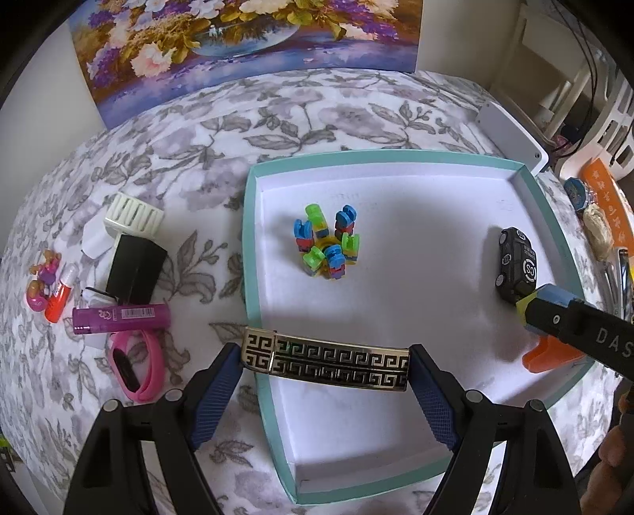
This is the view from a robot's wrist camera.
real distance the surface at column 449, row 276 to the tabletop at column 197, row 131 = 298 millimeters
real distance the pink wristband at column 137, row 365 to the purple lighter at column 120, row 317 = 48 millimeters
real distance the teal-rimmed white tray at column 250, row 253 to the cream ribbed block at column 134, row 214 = 112 millimeters
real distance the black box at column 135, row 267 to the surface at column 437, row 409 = 202 millimeters
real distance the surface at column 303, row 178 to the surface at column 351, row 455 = 206 millimeters
